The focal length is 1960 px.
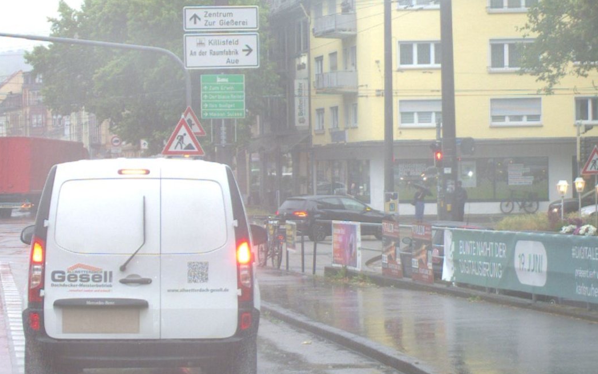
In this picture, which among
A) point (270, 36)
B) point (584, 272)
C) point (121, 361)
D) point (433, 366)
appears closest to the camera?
point (121, 361)

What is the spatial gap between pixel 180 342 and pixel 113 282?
63 centimetres

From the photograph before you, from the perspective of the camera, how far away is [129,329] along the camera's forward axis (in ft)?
45.3

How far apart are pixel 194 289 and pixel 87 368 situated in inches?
36.8

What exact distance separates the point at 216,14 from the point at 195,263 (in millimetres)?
32121

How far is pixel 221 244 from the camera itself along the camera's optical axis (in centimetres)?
1388

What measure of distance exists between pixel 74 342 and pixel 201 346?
35.3 inches

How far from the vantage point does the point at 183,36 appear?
45710mm

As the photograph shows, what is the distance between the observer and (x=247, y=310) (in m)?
13.9

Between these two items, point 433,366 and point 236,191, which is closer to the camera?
point 236,191

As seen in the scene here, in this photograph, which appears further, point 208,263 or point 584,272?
point 584,272

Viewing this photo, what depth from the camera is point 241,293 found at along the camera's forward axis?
45.6ft

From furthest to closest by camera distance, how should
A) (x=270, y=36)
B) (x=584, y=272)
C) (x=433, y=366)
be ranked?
(x=270, y=36), (x=584, y=272), (x=433, y=366)

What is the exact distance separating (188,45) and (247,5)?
5.39 feet

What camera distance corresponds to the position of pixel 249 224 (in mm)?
13909

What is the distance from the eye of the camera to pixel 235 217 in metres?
13.9

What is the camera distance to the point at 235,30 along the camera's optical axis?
45.7 meters

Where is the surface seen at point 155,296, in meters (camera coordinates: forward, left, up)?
(13.81, 1.01, -0.77)

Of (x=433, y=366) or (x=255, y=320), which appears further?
(x=433, y=366)

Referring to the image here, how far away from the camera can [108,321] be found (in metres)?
13.8

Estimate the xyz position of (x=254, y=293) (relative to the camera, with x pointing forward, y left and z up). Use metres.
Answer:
(13.87, 0.31, -0.75)

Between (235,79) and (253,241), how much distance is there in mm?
31803

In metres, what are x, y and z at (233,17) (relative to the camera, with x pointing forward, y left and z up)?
(45.63, 1.51, 3.93)
